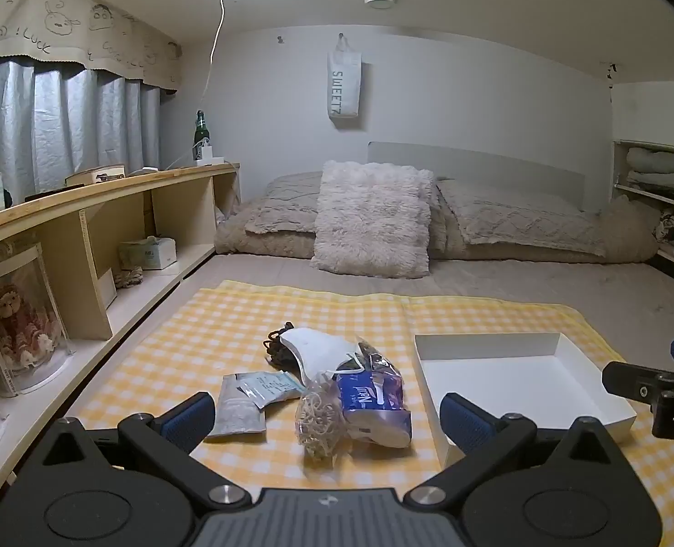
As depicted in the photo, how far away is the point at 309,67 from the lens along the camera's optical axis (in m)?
1.275

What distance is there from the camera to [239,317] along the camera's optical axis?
70.6cm

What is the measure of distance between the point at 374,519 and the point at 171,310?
0.759 metres

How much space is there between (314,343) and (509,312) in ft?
1.698

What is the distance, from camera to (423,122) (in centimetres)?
136.1

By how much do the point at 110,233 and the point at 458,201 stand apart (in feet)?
3.956

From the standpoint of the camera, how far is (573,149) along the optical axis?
136.6 cm

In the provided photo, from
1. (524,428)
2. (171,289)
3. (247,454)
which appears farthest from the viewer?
(171,289)

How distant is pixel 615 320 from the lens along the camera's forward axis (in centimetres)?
70.2

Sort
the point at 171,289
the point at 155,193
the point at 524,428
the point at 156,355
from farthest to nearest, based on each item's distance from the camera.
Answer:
the point at 155,193, the point at 171,289, the point at 156,355, the point at 524,428

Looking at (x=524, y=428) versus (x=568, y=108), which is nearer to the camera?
(x=524, y=428)

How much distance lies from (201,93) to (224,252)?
0.789 metres

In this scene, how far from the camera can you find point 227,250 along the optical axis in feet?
3.717

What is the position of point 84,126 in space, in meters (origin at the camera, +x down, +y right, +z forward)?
(-0.471, -0.736, 0.742)

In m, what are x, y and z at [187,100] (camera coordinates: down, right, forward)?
(-0.808, -0.660, 1.297)

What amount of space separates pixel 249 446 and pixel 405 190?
2.811 ft

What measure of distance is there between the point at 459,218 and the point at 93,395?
3.943 feet

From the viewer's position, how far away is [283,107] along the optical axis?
1.334 m

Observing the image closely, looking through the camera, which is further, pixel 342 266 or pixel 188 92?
pixel 188 92

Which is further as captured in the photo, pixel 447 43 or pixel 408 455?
pixel 447 43

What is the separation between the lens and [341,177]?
3.448ft

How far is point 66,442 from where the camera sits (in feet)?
0.212

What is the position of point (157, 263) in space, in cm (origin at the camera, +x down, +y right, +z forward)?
(-4.2, -51.4, 88.7)
